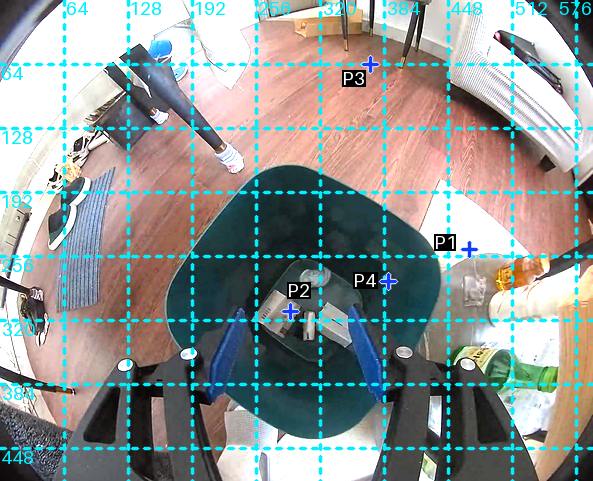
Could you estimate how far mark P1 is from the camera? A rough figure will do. That's 45 cm.
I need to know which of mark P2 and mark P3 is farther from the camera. It would be mark P3.
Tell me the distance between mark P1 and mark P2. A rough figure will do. ~46 cm
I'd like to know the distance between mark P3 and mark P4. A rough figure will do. It comes to 101 cm.
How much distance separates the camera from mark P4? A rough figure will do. Roughly 31 cm from the viewpoint.
